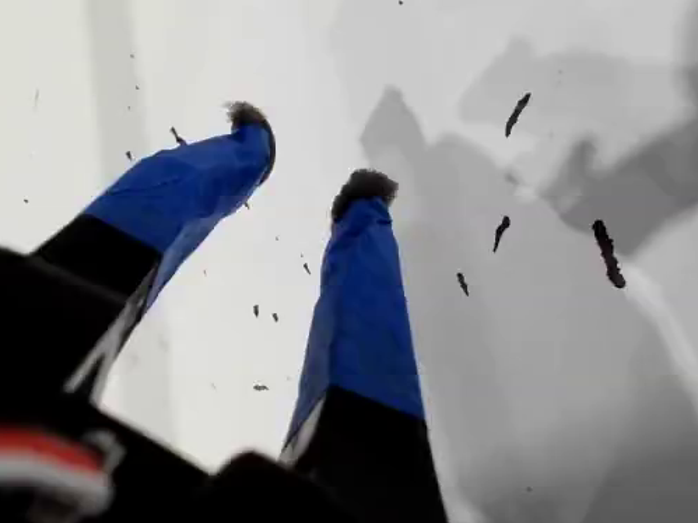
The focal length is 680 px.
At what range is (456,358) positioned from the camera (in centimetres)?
18.5

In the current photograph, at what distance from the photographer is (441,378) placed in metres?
0.189

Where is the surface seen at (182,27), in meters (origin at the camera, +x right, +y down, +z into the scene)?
(-0.057, -0.080, 0.231)

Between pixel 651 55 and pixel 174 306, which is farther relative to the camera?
pixel 174 306

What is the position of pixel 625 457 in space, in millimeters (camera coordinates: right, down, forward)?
(64, 45, 162)

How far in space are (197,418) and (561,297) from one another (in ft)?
0.475

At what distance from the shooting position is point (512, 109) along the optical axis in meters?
0.166

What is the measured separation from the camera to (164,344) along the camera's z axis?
0.256 m

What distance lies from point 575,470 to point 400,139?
3.72 inches

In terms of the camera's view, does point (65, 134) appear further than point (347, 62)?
Yes

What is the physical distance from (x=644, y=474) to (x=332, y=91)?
12.6 cm

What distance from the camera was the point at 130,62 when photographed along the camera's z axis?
9.87 inches

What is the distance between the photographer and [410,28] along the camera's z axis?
0.178m

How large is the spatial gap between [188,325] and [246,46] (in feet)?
0.328

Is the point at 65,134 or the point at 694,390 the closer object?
the point at 694,390

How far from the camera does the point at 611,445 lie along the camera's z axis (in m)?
0.164

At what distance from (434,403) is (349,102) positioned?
0.087 metres

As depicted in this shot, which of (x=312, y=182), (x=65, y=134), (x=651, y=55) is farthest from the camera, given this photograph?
(x=65, y=134)

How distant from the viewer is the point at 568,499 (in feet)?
0.565

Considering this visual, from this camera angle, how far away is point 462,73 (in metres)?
0.172

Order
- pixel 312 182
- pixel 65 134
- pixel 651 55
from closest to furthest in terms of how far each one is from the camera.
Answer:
pixel 651 55 < pixel 312 182 < pixel 65 134

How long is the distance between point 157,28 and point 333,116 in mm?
86

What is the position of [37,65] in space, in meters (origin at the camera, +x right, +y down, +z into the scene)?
(-0.135, -0.085, 0.294)
